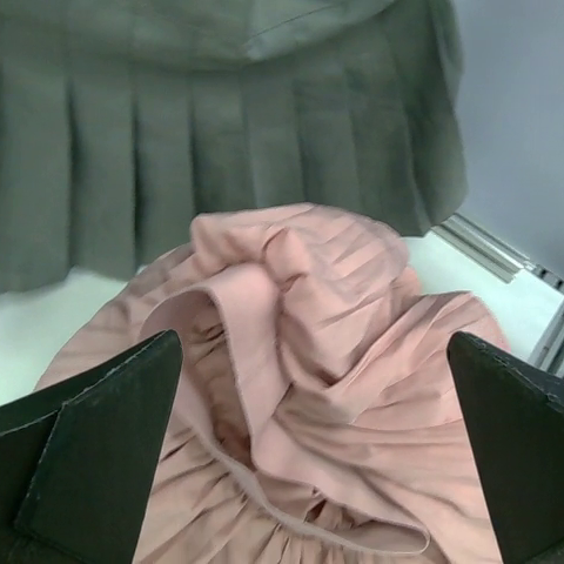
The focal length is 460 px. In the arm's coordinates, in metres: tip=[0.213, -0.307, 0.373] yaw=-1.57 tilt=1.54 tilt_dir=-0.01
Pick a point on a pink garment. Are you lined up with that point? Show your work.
Pink garment: at (316, 445)
Spot straight below the gripper: (272, 485)
Offset right in the image ≈ 0.025 m
Offset up in the image ≈ 0.022 m
Image right, in the arm's axes = (cos(yaw), sin(yaw)) = (cos(-1.57), sin(-1.57)) = (0.001, -1.000)
Image up, in the arm's axes = (-sin(yaw), cos(yaw)) = (1.000, 0.001)
Move = offset right × image right + offset up × image up = 0.025 × (0.001, -1.000) + 0.022 × (1.000, 0.001) = (0.022, -0.025) m
Goal = tip + move = (0.213, -0.307) + (0.022, -0.025) = (0.235, -0.332) m
Distance to move = √(0.022² + (-0.025)²) = 0.033 m
Lined up (within 0.02 m)? 0.033 ≥ 0.02, so no
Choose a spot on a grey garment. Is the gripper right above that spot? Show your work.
Grey garment: at (109, 120)
Spot straight below the gripper: (272, 485)
Offset right in the image ≈ -0.164 m
Offset up in the image ≈ 0.274 m
Image right, in the arm's axes = (cos(yaw), sin(yaw)) = (cos(-1.57), sin(-1.57)) = (0.001, -1.000)
Image up, in the arm's axes = (-sin(yaw), cos(yaw)) = (1.000, 0.001)
Move = offset right × image right + offset up × image up = -0.164 × (0.001, -1.000) + 0.274 × (1.000, 0.001) = (0.274, 0.164) m
Goal = tip + move = (0.213, -0.307) + (0.274, 0.164) = (0.487, -0.143) m
Distance to move = √(0.274² + 0.164²) = 0.319 m
Lined up (within 0.02 m)? 0.319 ≥ 0.02, so no
